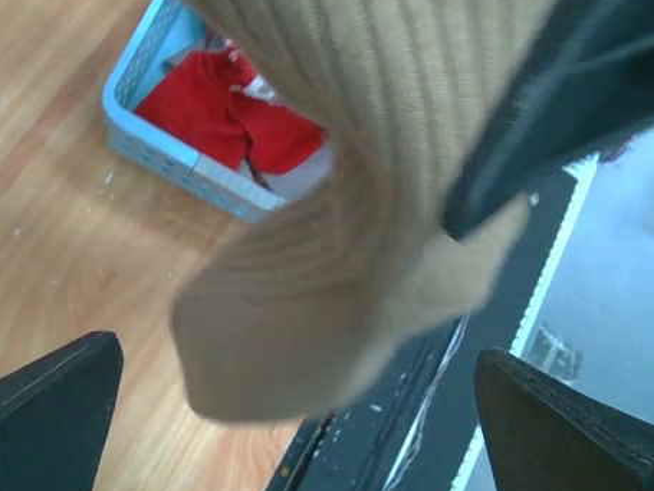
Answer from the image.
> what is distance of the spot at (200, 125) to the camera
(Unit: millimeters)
413
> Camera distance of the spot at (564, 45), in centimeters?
11.3
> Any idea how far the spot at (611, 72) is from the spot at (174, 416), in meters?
0.354
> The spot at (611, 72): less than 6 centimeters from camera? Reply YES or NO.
NO
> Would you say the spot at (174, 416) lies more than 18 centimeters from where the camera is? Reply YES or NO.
YES
